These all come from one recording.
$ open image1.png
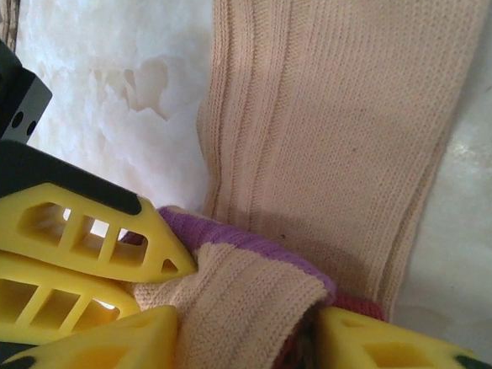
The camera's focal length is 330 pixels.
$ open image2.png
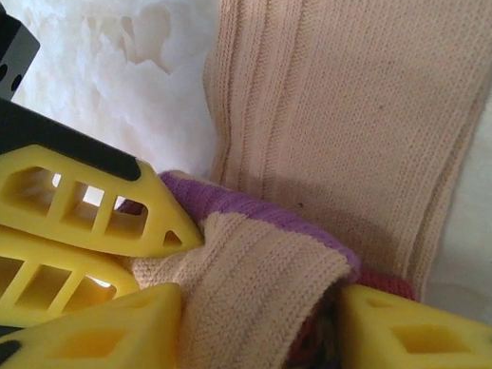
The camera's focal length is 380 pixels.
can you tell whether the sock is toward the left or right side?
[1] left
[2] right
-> 2
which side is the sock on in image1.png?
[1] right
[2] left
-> 1
